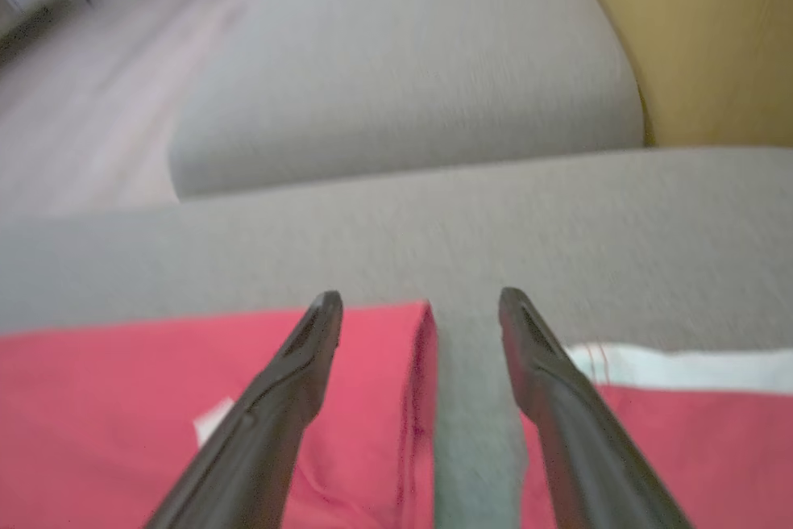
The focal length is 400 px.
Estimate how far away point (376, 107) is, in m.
0.407
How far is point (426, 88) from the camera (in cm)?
40.4
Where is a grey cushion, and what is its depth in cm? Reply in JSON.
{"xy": [426, 58], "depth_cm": 42.3}
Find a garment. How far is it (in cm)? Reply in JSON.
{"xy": [50, 413], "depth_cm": 20.1}
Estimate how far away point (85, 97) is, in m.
1.392
